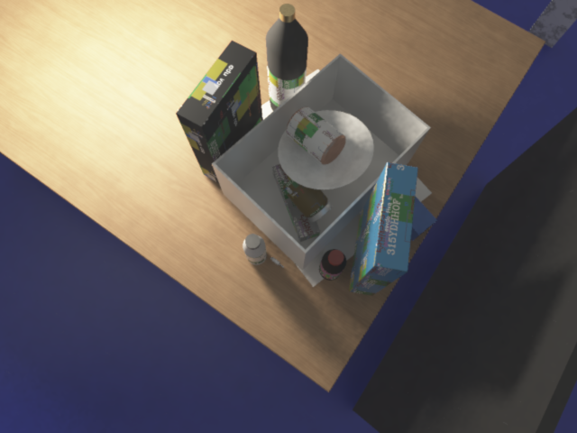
How long would a straight line from the box seen at 223,105 to the bottle seen at 254,249 be? Spell it out. -> Twenty-eight centimetres.
The bottle seen at 254,249 — depth? Spell it out. -> Eighty-seven centimetres.
distance from camera to the box seen at 223,105? Spell it out. -> Eighty centimetres.
Between the spot at pixel 485,17 and the plate seen at 339,167, what's the distance? Spell it out. -> Seventy-one centimetres.
Which is the more distant of the spot at pixel 292,246 and the spot at pixel 352,188? -> The spot at pixel 352,188.
Measure the spot at pixel 341,82 to the spot at pixel 352,188, straight line. Spell it out. -> Twenty-five centimetres.
Figure out the depth difference between the spot at pixel 485,17 and the closer spot at pixel 341,188
Spell it out. -> Seventeen centimetres.
